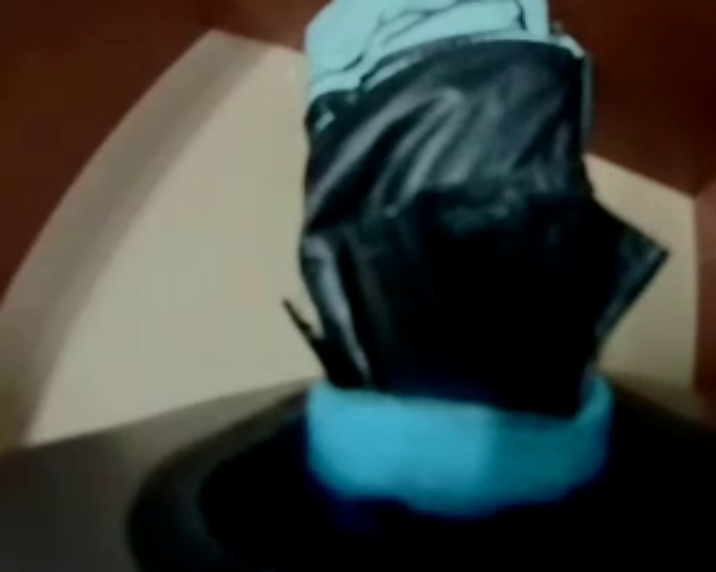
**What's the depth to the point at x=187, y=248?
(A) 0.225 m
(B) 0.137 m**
B

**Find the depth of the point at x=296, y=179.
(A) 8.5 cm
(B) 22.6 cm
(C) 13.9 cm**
C

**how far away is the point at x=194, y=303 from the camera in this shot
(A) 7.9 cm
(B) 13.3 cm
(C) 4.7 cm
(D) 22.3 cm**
B

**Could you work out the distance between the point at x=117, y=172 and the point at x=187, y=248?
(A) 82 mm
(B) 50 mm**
B

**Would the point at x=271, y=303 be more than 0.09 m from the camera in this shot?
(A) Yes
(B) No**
A

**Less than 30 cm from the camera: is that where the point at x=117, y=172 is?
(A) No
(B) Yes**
B

